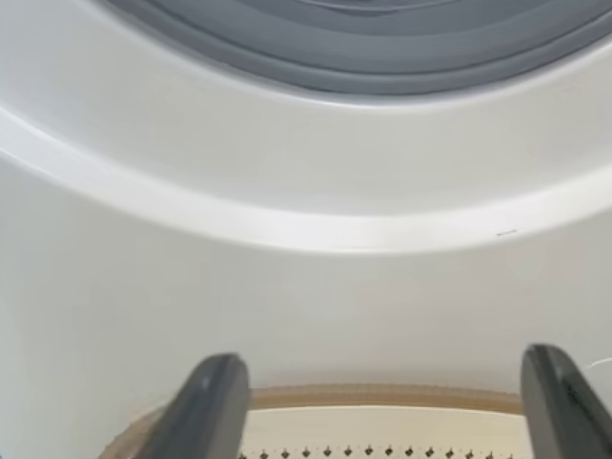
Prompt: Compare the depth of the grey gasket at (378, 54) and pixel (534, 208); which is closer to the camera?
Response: the grey gasket at (378, 54)

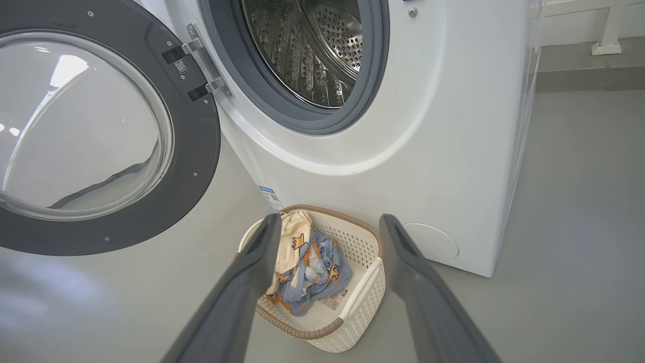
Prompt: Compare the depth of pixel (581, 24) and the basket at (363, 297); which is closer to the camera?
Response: the basket at (363, 297)

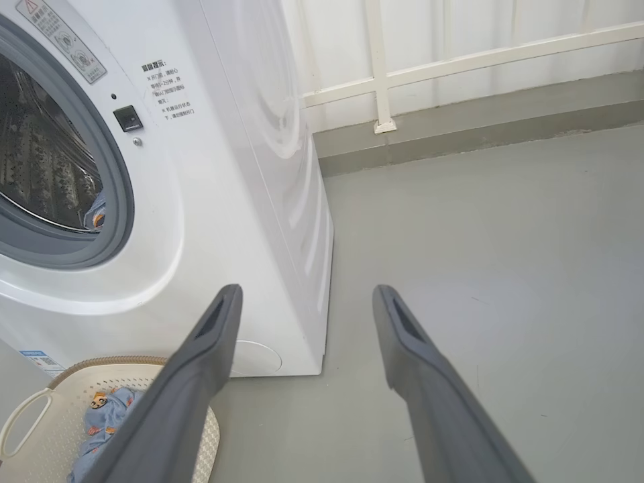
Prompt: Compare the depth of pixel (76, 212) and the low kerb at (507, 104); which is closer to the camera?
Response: pixel (76, 212)

